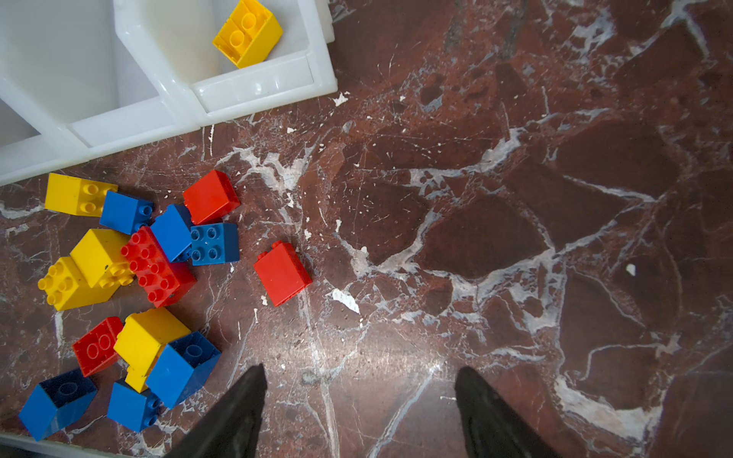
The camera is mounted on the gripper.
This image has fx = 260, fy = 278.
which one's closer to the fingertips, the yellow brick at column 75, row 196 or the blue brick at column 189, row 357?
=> the blue brick
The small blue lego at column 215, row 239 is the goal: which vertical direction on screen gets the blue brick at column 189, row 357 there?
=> up
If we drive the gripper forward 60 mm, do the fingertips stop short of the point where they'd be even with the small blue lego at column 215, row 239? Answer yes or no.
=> yes
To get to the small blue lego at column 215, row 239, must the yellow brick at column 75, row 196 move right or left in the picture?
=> right
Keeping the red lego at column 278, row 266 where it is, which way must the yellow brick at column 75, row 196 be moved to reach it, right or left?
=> right
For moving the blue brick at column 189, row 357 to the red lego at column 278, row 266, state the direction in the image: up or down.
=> up
